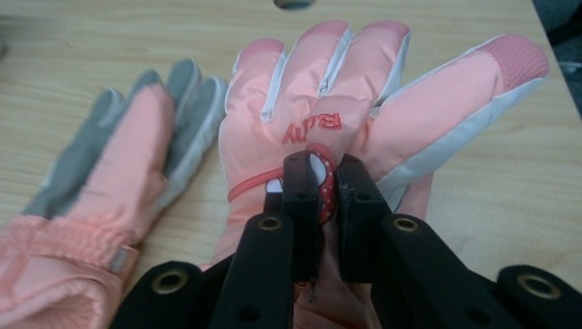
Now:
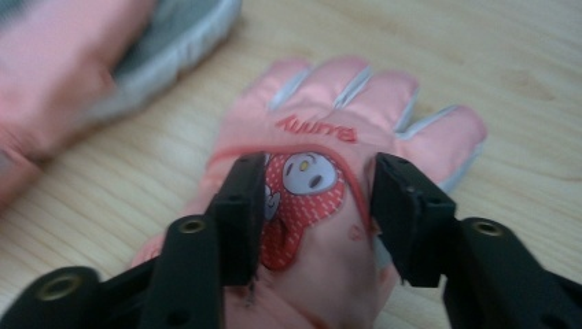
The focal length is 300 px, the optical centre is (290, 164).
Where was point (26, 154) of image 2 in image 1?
[131, 245]
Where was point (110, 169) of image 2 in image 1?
[182, 237]
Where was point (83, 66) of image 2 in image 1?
[149, 177]
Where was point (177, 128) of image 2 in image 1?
[215, 193]
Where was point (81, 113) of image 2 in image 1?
[155, 206]
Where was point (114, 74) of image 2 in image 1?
[165, 174]
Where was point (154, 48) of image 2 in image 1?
[183, 146]
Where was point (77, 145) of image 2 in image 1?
[154, 229]
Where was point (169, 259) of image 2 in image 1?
on the gripper
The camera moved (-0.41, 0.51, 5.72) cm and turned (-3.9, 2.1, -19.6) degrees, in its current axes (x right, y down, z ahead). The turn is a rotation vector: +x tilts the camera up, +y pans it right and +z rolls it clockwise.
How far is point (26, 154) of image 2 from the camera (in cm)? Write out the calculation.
In image 1: (131, 245)
Lens distortion: small
Corrected for the turn = (131, 245) rotated by (3.9, -2.1, 19.6) degrees = (104, 165)
Disparity in x = 104 - 26 = 78 px
Pixels from centre = 104 - 290 = -186 px
Depth = (focal length × move right - pixels from centre × move ahead) / disparity = (300 × (-0.41) - (-186) × 5.72) / 78 = (-123 - (-1063.92)) / 78 = 940.92 / 78 = 12.1 cm
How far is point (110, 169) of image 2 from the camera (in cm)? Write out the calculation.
In image 1: (182, 237)
Lens distortion: small
Corrected for the turn = (182, 237) rotated by (3.9, -2.1, 19.6) degrees = (156, 175)
Disparity in x = 156 - 110 = 46 px
Pixels from centre = 156 - 290 = -134 px
Depth = (focal length × move right - pixels from centre × move ahead) / disparity = (300 × (-0.41) - (-134) × 5.72) / 46 = (-123 - (-766.48)) / 46 = 643.48 / 46 = 14.0 cm
